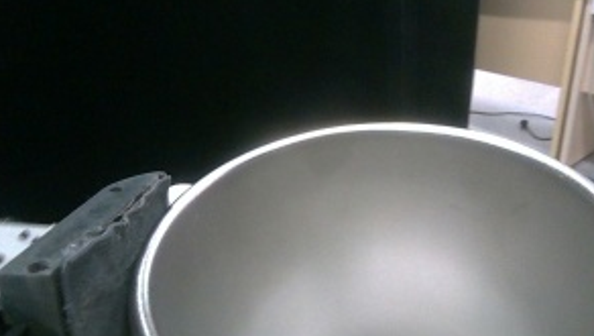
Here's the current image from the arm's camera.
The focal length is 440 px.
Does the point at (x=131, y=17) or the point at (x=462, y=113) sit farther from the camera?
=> point at (x=462, y=113)
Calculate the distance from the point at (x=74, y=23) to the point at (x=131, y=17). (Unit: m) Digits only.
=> 0.10
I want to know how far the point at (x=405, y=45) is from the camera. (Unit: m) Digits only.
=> 1.44
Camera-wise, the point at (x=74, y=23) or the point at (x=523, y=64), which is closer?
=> point at (x=74, y=23)
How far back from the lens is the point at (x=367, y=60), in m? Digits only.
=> 1.32
